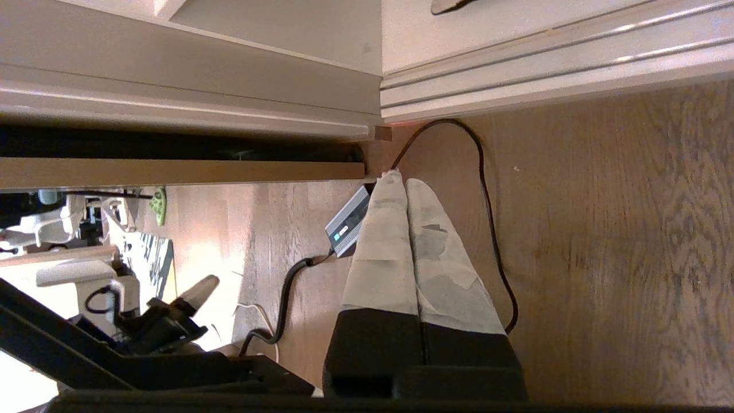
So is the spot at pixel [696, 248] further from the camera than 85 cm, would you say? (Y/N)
N

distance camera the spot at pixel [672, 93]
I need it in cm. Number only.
52.6

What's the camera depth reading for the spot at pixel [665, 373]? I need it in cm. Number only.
55.6

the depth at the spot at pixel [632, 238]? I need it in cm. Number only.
57.3

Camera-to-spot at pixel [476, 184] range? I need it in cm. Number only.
76.7

